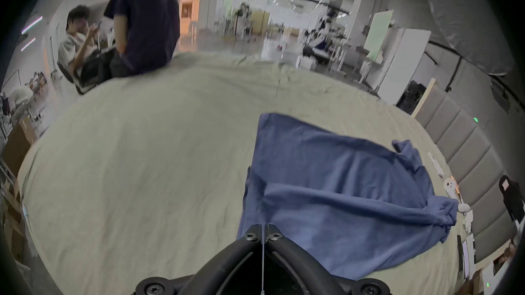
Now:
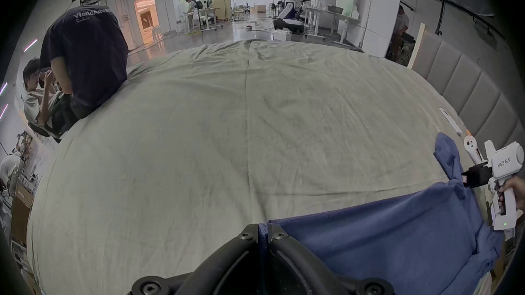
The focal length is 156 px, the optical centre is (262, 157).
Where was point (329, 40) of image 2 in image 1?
[350, 77]
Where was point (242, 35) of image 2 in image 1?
[270, 53]
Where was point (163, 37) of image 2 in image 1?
[197, 33]
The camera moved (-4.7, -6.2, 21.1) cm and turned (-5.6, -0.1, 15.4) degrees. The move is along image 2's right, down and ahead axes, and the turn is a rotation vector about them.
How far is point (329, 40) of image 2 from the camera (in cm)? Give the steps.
In image 1: (350, 77)
Lens distortion: too large to triangulate
Depth by eye ≈ 252.6 cm
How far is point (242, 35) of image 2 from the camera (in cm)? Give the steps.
In image 1: (270, 53)
Lens distortion: too large to triangulate
Depth by eye ≈ 268.0 cm
